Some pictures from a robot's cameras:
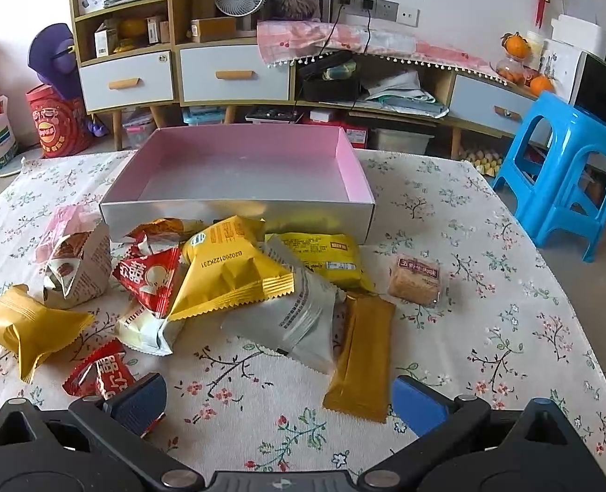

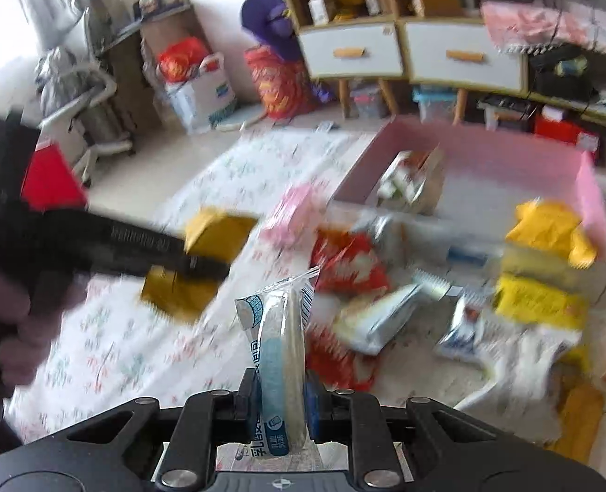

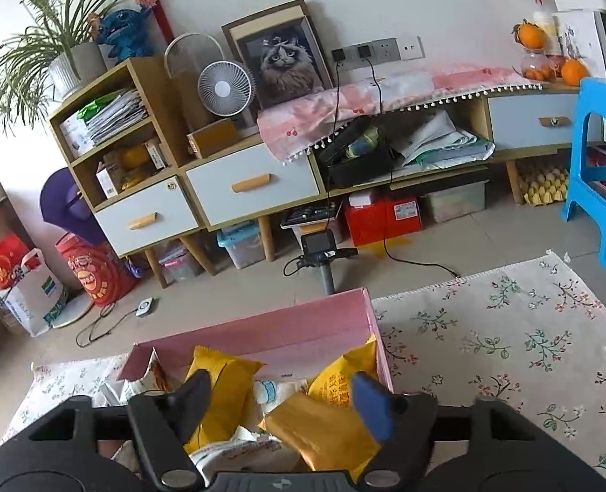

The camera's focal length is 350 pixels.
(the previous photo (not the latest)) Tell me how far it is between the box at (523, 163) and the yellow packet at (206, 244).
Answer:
Straight line: 35.8 cm.
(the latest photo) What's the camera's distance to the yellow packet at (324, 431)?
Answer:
17.5 cm from the camera.
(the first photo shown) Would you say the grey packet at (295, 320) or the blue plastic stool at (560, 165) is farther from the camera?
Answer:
Looks like the blue plastic stool.
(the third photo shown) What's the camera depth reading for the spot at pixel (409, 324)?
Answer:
30.3 cm from the camera.
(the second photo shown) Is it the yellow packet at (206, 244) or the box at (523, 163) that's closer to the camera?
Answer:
The yellow packet.
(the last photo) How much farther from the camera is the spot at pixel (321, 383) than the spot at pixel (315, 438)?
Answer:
That's about 5.4 cm.
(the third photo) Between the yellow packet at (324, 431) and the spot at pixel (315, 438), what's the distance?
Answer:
Roughly 0.7 cm in a straight line.
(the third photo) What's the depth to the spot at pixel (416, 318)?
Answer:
It's about 30.8 cm away.
